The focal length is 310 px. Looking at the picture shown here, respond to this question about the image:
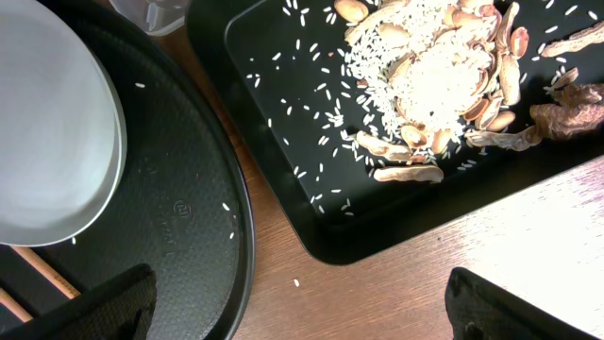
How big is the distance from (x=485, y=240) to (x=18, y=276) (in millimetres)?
394

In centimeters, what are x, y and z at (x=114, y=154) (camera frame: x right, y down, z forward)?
(-14.0, -1.1, 23.0)

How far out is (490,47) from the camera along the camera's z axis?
19.2 centimetres

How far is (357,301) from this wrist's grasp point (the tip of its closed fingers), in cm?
17.9

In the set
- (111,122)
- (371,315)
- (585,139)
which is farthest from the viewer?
(371,315)

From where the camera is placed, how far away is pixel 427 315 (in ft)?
0.814

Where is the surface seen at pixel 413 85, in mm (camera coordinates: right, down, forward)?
(75, -55, 200)

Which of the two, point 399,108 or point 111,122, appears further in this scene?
point 111,122

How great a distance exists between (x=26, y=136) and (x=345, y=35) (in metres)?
0.254

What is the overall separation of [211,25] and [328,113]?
0.095 m

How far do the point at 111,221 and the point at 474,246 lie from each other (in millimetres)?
288

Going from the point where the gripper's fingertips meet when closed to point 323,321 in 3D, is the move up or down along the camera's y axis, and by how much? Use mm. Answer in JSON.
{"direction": "down", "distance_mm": 94}

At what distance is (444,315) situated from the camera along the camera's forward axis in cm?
24.7

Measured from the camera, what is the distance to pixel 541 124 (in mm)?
196

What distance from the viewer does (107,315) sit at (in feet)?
0.236

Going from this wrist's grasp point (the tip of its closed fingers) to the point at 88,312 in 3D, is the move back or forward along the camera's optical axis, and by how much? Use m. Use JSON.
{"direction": "back", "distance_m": 0.029}

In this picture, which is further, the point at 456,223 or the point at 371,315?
the point at 371,315

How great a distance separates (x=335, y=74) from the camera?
20.8 centimetres

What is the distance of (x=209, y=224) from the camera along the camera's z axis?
0.791 feet

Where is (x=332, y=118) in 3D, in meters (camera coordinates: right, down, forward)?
(0.023, -0.036, 0.215)

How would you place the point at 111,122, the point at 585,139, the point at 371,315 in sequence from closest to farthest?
the point at 585,139, the point at 111,122, the point at 371,315

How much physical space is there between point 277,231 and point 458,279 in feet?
0.550

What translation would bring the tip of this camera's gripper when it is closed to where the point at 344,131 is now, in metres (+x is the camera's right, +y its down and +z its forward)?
(0.032, -0.061, 0.122)

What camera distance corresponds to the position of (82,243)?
256mm

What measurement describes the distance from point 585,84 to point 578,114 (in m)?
0.031

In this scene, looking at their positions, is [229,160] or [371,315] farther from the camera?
[371,315]

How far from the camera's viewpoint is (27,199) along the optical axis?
249mm
